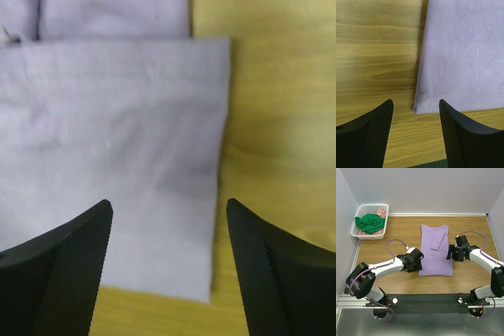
Is the lavender-purple cloth t-shirt at (93,125) less than 5cm from where the fingers end?
[A] Yes [B] No
B
